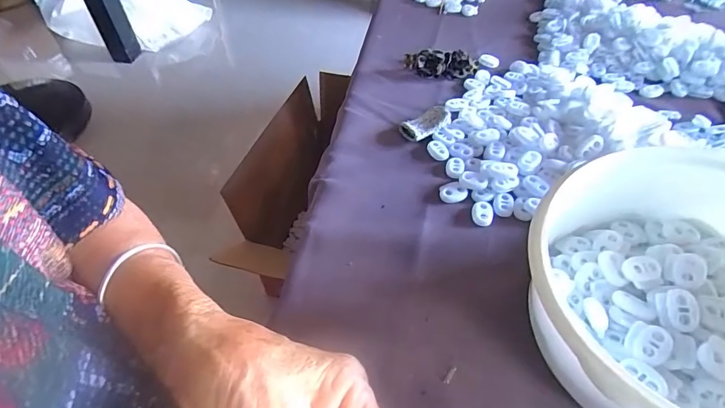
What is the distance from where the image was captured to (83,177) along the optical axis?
0.244 meters

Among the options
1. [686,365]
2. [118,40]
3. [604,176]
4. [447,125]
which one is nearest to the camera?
[686,365]

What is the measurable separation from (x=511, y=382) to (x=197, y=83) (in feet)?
5.481

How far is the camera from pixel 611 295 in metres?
0.240

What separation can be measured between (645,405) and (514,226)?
0.157m

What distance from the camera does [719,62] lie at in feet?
1.309

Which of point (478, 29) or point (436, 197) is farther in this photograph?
point (478, 29)

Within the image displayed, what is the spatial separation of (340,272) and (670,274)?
0.652 feet

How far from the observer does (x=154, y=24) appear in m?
1.569

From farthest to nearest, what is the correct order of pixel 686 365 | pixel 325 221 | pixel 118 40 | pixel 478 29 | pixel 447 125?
1. pixel 118 40
2. pixel 478 29
3. pixel 447 125
4. pixel 325 221
5. pixel 686 365

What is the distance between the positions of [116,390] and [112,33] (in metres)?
1.534

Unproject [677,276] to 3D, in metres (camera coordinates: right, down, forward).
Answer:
(0.179, 0.041, 0.237)

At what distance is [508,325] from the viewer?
259 mm

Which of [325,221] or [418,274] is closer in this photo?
[418,274]

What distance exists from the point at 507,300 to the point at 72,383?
23.7 cm

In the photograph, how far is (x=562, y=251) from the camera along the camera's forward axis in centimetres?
27.3

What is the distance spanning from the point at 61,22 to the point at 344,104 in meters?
1.588

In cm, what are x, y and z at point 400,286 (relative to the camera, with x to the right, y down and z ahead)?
(2.6, 5.6, 28.1)

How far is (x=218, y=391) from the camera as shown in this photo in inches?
6.72

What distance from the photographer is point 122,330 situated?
0.743ft

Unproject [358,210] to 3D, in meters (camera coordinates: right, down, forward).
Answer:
(-0.003, 0.005, 0.327)

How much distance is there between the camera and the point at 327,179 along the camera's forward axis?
0.345 m
